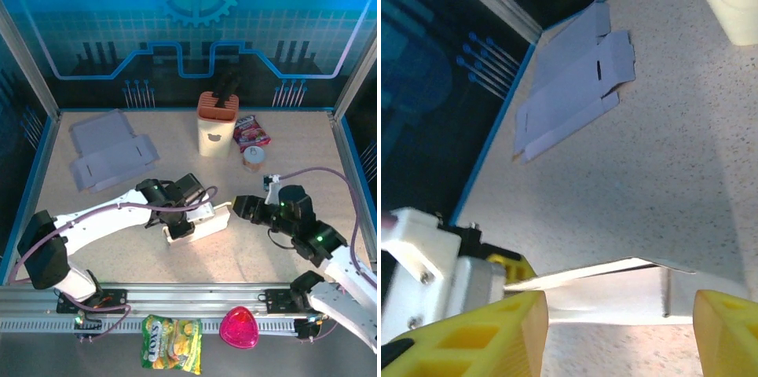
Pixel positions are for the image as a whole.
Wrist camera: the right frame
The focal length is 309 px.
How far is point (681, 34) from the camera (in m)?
0.45
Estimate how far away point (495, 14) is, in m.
0.80
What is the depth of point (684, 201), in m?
0.34
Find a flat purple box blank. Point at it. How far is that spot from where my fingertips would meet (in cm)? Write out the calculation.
Where the fingertips would meet: at (619, 305), depth ~ 9.3 cm
Flat purple box blank: at (573, 75), depth ~ 57.4 cm
Forward = object depth - fingertip depth = 57.4 - 9.3 = 48.1 cm
Right of the fingertips ~ -7.9 cm
Down from the fingertips ~ -25.3 cm
Distance = sqrt(forward**2 + right**2 + down**2) = sqrt(48.1**2 + (-7.9)**2 + (-25.3)**2) = 54.9 cm
